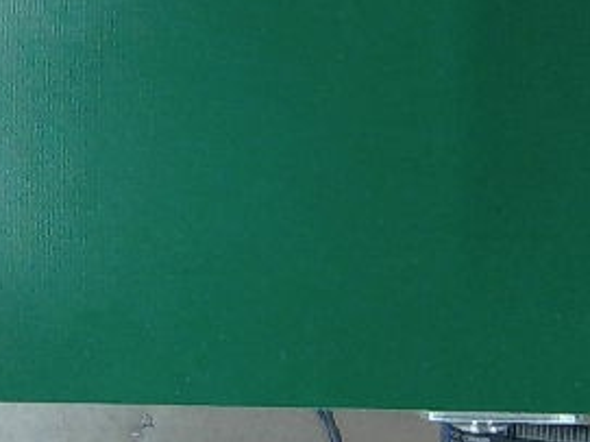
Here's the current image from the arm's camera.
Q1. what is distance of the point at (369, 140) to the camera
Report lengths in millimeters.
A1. 309 millimeters or so.

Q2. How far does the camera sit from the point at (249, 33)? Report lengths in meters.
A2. Roughly 0.305 meters from the viewpoint.

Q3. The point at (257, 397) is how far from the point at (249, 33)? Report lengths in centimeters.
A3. Around 11.1 centimeters, point to point.

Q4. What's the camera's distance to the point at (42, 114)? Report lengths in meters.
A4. It's about 0.308 meters away.

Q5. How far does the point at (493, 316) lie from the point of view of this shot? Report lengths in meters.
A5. I'd estimate 0.313 meters.

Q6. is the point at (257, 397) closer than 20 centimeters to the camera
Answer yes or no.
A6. No

